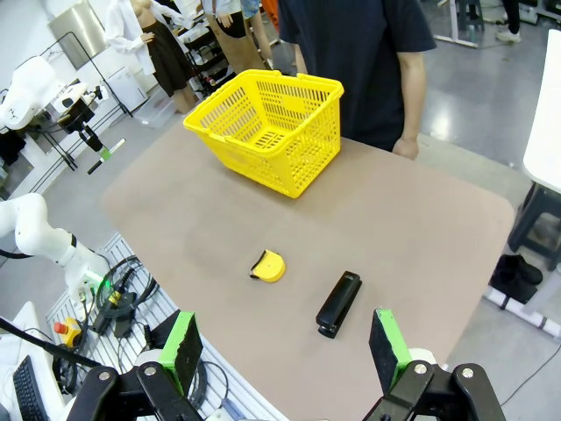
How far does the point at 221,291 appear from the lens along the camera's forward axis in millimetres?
655

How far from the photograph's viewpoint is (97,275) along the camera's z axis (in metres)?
0.95

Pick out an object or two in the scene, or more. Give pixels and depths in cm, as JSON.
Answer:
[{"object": "tape measure", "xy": [269, 266], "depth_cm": 62.3}, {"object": "basket", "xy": [267, 132], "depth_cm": 93.3}]

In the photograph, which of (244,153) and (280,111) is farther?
(280,111)

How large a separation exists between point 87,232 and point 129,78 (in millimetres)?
2380

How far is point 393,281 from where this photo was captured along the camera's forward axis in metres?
0.55

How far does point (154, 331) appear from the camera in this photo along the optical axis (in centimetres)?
80.1

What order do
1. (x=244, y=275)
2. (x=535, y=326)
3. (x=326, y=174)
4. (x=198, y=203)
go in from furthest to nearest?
(x=535, y=326), (x=198, y=203), (x=326, y=174), (x=244, y=275)

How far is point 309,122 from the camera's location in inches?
23.52

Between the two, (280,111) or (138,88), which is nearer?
(280,111)

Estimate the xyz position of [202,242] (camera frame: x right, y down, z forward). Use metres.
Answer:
(-0.191, 0.063, 0.758)

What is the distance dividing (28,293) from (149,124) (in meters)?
2.35

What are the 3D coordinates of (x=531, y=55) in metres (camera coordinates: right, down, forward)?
(2.514, -1.614, 2.149)

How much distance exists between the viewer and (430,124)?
6.682 feet

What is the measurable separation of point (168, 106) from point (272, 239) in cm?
336.0

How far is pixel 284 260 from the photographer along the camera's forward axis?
0.65 metres

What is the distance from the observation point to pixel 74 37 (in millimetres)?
3054

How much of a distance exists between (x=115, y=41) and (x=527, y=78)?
3439mm
